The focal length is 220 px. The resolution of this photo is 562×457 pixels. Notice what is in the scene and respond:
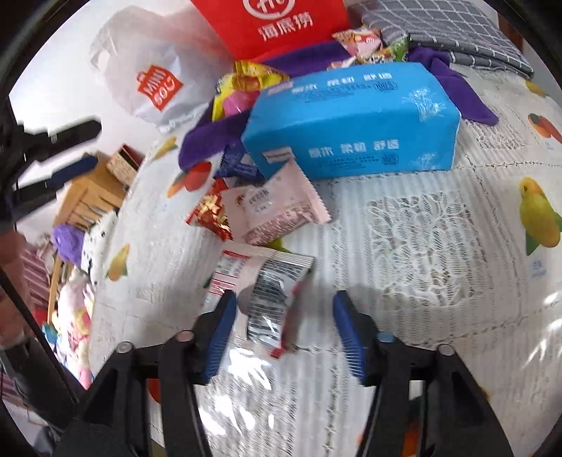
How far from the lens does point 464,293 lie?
9.1 cm

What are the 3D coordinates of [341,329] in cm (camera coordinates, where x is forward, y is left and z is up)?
(9.3, -2.6, -4.2)

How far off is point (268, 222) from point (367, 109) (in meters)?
0.100

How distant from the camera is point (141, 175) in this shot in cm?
36.4

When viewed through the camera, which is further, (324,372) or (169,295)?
(169,295)

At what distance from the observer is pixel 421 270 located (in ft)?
0.359

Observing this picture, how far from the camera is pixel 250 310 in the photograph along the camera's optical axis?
123 mm

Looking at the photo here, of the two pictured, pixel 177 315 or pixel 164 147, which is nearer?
pixel 177 315

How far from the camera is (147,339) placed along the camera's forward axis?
0.173 meters

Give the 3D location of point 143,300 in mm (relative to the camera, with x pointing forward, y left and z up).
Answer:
(198, 158, -68)

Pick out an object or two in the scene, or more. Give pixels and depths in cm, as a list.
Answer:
- blue tissue pack (351, 120): 11.5 cm
- silver-and-white snack packet (262, 292): 12.4 cm
- bed cover (422, 246): 11.5 cm

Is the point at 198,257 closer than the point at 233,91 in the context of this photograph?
Yes

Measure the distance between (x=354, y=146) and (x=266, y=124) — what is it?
2.48 inches

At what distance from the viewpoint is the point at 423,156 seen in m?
0.122

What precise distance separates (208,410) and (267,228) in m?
0.152

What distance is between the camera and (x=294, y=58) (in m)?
0.280

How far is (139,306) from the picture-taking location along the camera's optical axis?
0.197m

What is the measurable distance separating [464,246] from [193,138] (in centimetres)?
30.1
